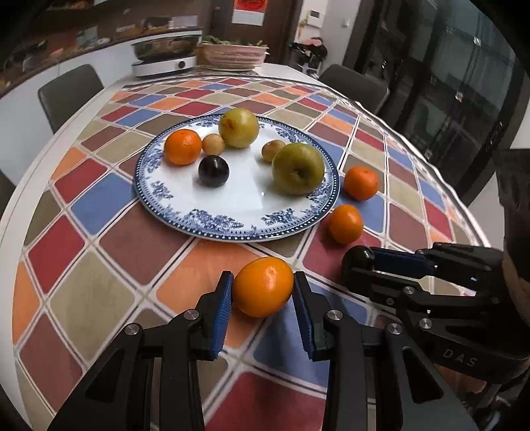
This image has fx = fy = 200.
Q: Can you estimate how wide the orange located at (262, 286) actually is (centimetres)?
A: 3.1
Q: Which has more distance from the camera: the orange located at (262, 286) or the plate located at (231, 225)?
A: plate
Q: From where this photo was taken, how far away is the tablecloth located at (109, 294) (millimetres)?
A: 110
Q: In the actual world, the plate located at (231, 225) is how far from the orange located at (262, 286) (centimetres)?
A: 6.2
